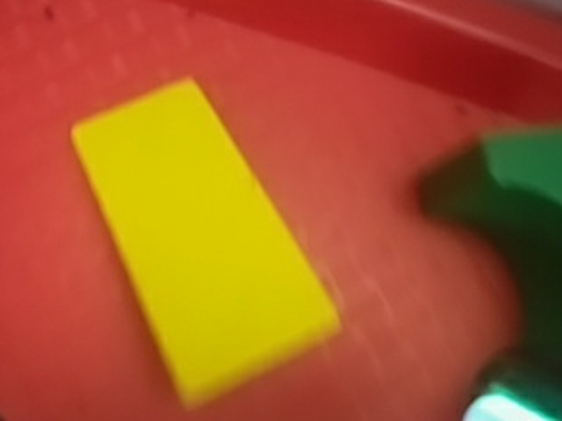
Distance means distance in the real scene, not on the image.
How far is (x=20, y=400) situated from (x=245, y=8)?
0.098 m

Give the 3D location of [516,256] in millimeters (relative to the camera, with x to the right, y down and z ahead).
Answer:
(52, 10, 132)

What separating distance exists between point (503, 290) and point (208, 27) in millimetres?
91

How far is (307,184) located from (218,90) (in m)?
0.030

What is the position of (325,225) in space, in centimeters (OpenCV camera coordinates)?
(1.0, 0.3, 13.3)

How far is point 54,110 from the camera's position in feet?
0.422

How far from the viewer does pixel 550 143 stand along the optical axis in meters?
0.114

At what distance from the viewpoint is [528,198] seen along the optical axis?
0.114 metres

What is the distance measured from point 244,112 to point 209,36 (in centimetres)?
2.0

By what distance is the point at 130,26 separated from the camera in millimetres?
137

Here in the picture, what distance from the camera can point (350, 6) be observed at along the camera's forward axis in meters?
0.135

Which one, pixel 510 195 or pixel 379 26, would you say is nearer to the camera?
pixel 510 195

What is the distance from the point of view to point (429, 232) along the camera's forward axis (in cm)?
13.7

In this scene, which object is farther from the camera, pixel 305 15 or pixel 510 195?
pixel 305 15

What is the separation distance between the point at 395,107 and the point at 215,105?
4.3 cm

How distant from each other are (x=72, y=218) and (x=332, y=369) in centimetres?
6.4

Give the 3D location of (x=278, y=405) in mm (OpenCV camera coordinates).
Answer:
(0, 41, 122)

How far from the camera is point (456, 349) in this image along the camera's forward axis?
132 millimetres

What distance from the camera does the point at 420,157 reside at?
14.1cm

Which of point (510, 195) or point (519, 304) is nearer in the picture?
point (510, 195)

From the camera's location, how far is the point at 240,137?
0.134m
